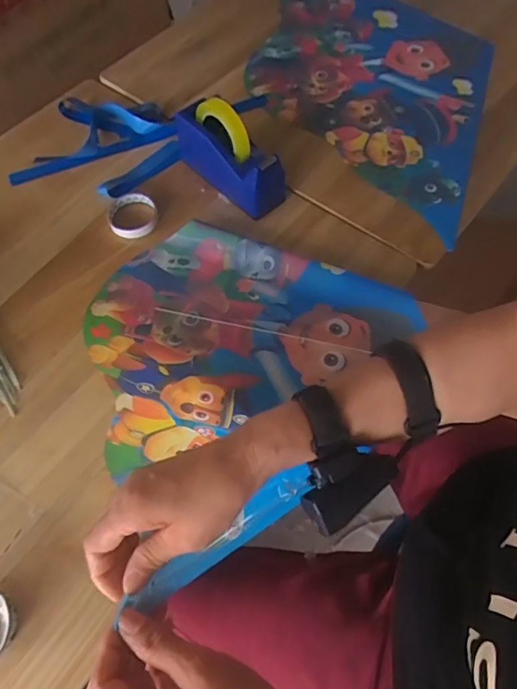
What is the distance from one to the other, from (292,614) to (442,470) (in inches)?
9.76

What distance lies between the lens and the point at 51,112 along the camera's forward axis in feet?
3.251

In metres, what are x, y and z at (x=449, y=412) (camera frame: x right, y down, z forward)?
(0.143, 0.051, 0.361)

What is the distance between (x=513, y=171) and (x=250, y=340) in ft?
2.616

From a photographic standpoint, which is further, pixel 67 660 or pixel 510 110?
pixel 510 110

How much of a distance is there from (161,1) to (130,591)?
1472 mm

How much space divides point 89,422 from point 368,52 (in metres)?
1.007

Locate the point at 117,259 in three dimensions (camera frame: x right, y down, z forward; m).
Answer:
(-0.237, -0.144, 0.810)

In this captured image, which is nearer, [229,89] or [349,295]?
[349,295]

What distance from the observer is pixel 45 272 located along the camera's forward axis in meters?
0.745

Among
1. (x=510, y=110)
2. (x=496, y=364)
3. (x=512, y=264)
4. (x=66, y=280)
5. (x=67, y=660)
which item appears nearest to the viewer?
(x=496, y=364)

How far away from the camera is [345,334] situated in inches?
27.83

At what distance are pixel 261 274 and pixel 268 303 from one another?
0.185 feet

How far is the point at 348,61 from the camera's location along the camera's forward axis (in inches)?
41.71

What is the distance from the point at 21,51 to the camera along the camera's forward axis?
1044 mm

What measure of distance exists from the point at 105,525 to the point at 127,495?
2.5cm

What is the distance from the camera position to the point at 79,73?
3.898 ft

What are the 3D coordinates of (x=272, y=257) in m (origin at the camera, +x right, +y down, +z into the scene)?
(0.022, -0.138, 0.760)

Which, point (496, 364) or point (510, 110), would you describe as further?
point (510, 110)

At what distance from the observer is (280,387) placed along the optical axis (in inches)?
26.18

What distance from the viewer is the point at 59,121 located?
97.9 cm

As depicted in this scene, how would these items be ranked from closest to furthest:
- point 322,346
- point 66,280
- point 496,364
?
point 496,364 < point 322,346 < point 66,280

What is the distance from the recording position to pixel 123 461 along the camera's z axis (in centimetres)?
49.6
